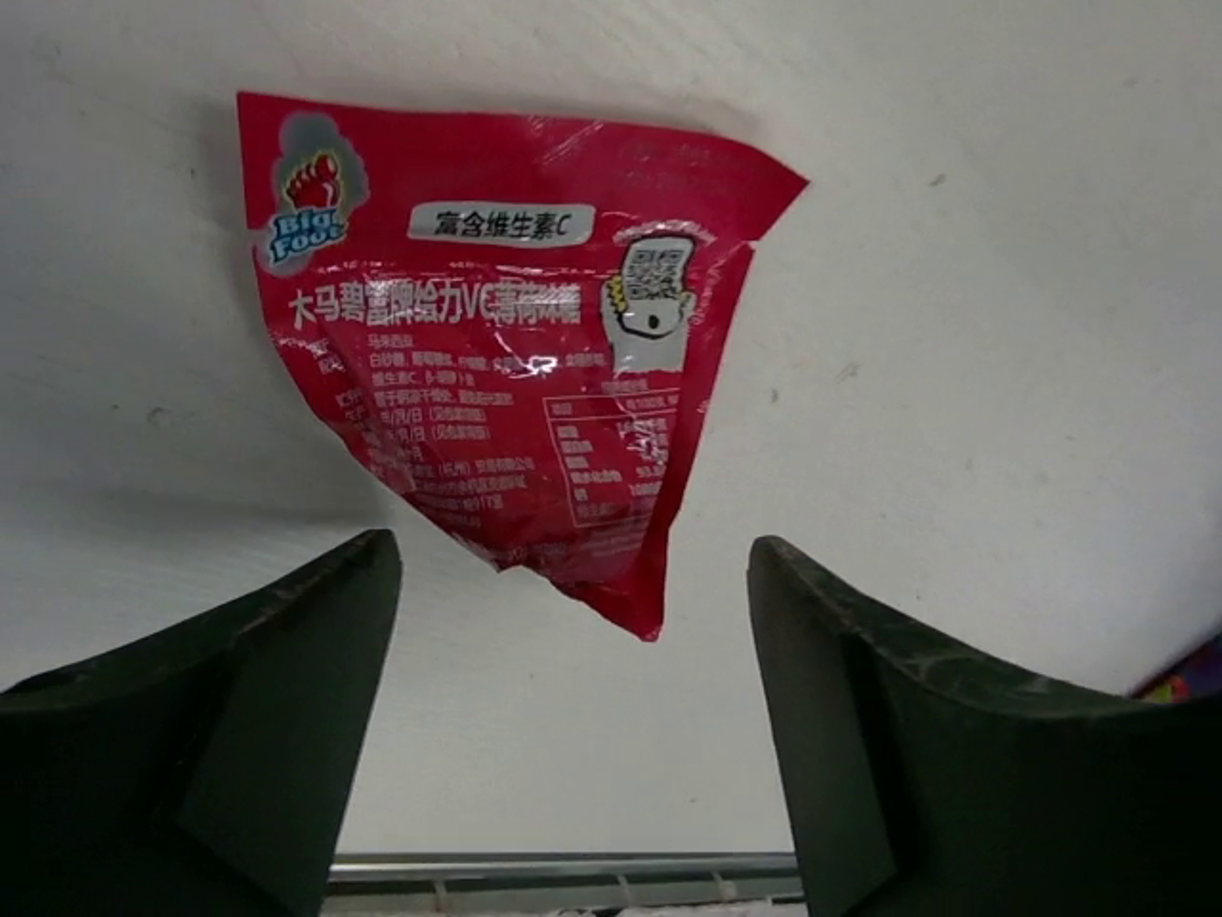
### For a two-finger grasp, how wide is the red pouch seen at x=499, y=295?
Approximately 3.3 inches

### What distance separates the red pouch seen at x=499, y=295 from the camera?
Approximately 5.0 inches

